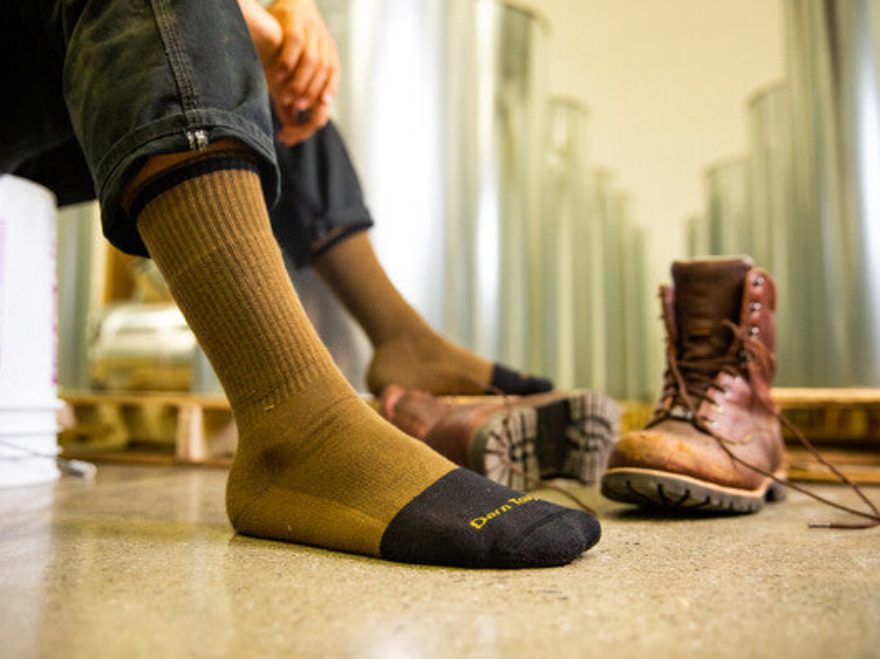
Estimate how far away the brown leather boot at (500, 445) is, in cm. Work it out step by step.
Endpoints: (380, 413), (620, 416)
True span ≈ 26.0 cm
Span in pixels = √((620 − 380)² + (416 − 413)²) = 240 px
Focal length ≈ 750 px
Distance from the camera = focal length × true span / span in pixels = 750 × 26.0 / 240 = 81.2 cm
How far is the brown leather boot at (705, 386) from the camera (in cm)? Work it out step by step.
Endpoints: (694, 259), (694, 511)
True span ≈ 24.0 cm
Span in pixels = 511 − 259 = 252 px
Distance from the camera = focal length × true span / span in pixels = 750 × 24.0 / 252 = 71.4 cm
